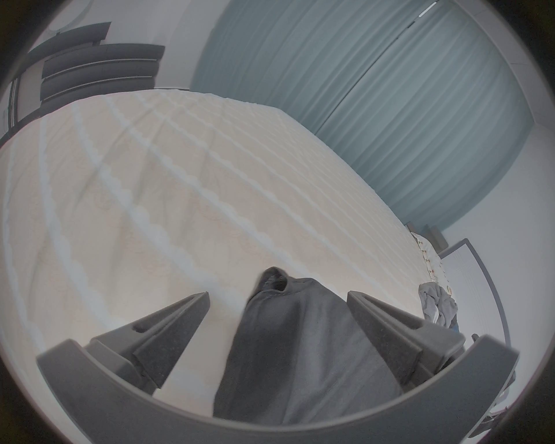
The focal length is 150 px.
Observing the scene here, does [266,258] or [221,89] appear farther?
[221,89]

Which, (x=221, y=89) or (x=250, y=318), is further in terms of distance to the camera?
(x=221, y=89)

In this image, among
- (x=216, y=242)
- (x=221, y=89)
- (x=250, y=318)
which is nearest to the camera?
(x=250, y=318)

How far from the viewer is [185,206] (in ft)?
0.466

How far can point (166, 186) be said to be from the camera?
0.141 m

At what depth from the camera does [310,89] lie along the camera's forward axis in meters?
0.973

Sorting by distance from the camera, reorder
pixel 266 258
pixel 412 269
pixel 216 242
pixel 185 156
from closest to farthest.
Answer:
pixel 216 242 → pixel 266 258 → pixel 185 156 → pixel 412 269

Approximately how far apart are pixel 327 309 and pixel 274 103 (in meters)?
1.530

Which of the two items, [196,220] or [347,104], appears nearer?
[196,220]

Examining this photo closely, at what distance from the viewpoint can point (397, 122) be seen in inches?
33.86

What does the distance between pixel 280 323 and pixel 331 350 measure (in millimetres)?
75

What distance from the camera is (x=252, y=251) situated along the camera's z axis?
0.511 ft

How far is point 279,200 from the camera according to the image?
9.31 inches

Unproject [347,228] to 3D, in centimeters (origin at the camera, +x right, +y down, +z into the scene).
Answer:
(15.7, 1.4, 31.7)

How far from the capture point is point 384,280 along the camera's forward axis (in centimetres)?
28.2

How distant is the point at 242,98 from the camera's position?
47.06 inches

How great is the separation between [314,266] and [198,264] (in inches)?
5.58

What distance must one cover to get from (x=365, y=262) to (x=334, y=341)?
193 mm

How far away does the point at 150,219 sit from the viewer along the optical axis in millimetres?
113

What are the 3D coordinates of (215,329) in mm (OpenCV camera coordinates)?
(-47, 84, 96)

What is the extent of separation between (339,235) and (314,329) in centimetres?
18.8

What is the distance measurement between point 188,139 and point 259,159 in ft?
0.447

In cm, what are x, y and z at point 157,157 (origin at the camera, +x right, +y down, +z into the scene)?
(-15.4, -8.2, 15.2)
